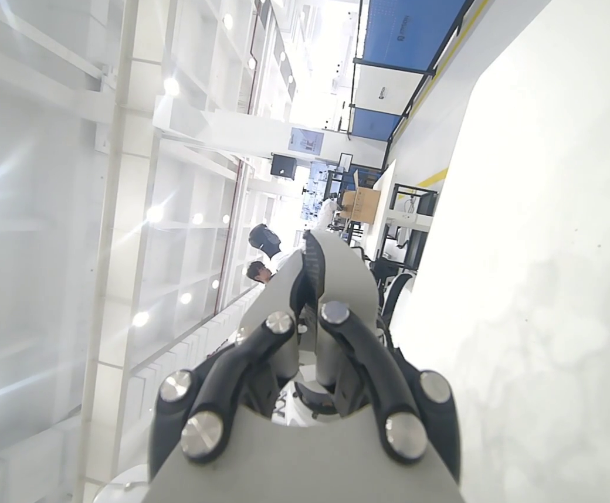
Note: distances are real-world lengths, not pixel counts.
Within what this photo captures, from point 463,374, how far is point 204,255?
5.182 meters

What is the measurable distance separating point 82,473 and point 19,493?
58.4 cm

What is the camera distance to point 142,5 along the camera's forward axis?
3398 millimetres

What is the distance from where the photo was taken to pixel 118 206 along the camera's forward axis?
11.039ft

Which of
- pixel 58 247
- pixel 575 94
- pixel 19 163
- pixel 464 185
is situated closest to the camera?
pixel 575 94

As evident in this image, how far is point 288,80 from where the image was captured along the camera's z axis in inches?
234.39

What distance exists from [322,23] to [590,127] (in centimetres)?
695.1

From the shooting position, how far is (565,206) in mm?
239

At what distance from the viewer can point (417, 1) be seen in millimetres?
2446

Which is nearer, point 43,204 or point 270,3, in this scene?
point 43,204

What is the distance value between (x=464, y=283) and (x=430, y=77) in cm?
411.4

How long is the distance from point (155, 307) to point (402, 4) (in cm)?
491.3

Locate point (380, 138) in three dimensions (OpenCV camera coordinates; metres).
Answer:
(1.535, -2.225, 5.175)

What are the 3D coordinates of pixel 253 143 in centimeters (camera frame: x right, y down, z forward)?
(-73.1, -161.7, 403.5)

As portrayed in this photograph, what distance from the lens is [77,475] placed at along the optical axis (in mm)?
3369

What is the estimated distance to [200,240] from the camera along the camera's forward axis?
499.1 cm

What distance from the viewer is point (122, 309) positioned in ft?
11.035

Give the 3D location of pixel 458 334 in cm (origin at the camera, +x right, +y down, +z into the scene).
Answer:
(22.5, 12.0, 37.0)

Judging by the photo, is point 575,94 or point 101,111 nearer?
point 575,94

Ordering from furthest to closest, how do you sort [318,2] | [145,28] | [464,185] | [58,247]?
[318,2], [145,28], [58,247], [464,185]

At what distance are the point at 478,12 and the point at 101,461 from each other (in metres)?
6.360

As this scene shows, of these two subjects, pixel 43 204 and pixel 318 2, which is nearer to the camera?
pixel 43 204

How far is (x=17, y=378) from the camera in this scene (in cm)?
278.5
